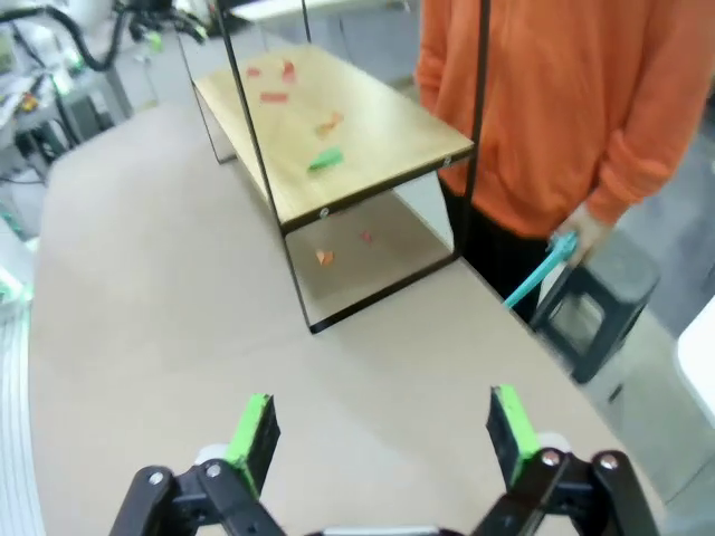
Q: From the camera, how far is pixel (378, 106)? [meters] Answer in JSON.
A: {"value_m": 0.426}
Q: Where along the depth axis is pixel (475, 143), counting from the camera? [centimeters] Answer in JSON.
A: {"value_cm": 36.8}
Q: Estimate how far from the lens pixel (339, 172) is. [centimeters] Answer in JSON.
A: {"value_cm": 35.2}
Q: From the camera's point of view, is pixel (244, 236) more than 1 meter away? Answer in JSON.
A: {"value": false}
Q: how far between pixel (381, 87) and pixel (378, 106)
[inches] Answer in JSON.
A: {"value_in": 2.1}
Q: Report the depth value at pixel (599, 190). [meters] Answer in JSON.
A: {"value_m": 0.541}
